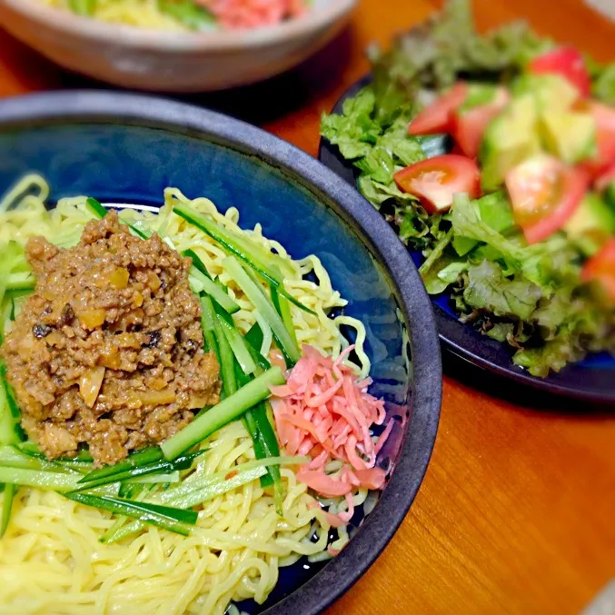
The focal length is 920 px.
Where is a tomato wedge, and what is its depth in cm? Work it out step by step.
Position in the image: (544, 194)
Endpoints: (525, 237), (561, 162)
Size in pixels = √((561 − 525)² + (237 − 162)²) = 83 px
Real size ≈ 3.6 cm
Distance = focal length × real size ÷ size in pixels = 920 × 3.6 ÷ 83 = 39.9 cm
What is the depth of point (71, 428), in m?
0.41
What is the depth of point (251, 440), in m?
0.44
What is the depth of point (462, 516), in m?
0.45
